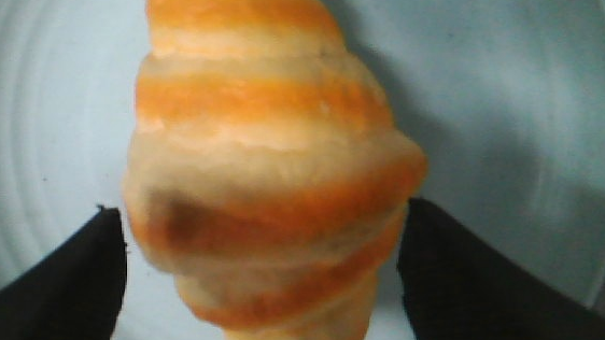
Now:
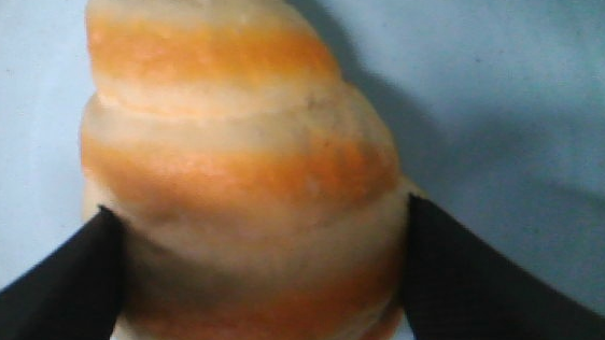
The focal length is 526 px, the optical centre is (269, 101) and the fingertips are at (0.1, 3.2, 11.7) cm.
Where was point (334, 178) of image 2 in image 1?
[341, 105]
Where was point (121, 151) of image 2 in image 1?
[176, 82]
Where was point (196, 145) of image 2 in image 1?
[237, 75]
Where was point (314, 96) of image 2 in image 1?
[325, 49]
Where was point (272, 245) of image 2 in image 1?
[292, 151]
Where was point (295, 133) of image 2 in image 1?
[312, 70]
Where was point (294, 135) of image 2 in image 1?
[311, 71]
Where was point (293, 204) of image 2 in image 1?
[309, 121]
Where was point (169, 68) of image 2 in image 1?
[218, 18]
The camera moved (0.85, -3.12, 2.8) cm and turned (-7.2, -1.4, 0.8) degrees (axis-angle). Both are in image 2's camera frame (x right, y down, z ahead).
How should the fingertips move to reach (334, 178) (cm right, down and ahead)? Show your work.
Match in image 1: (341, 105)
Lens distortion: small
Corrected for the turn = (341, 105) rotated by (7.2, 1.4, -0.8) degrees = (354, 37)
Disparity in y = 37 - 178 = -141 px
Pixels from centre = 37 - 101 = -64 px
Depth = (focal length · move down - pixels from centre · move ahead) / disparity = (526 · (-3.12) - (-64) · 2.8) / (-141) = (-1641.12 - (-179.2)) / (-141) = -1461.92 / (-141) = 10.4 cm
Right of the camera = (x - centre x) · depth / focal length = (334 - 269) · 10.4 / 526 = 1.3 cm
Down from the camera = (y - centre y) · depth / focal length = (178 - 101) · 10.4 / 526 = 1.5 cm
Offset = (right, down, depth) - fingertips = (1.3, 1.5, 10.4) - (0.1, 3.2, 11.7) = (1.2, -1.7, -1.3) cm
If I closed now, would that point be between the fingertips? no
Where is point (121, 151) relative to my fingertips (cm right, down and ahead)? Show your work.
Match in image 1: (176, 82)
Lens distortion: small
Corrected for the turn = (176, 82) rotated by (7.2, 1.4, -0.8) degrees = (187, 17)
Disparity in y = 17 - 151 = -134 px
Pixels from centre = 17 - 101 = -84 px
Depth = (focal length · move down - pixels from centre · move ahead) / disparity = (526 · (-3.12) - (-84) · 2.8) / (-134) = (-1641.12 - (-235.2)) / (-134) = -1405.92 / (-134) = 10.5 cm
Right of the camera = (x - centre x) · depth / focal length = (121 - 269) · 10.5 / 526 = -3.0 cm
Down from the camera = (y - centre y) · depth / focal length = (151 - 101) · 10.5 / 526 = 1.0 cm
Offset = (right, down, depth) - fingertips = (-3.0, 1.0, 10.5) - (0.1, 3.2, 11.7) = (-3.1, -2.2, -1.2) cm
If I closed now, would that point be between the fingertips? no
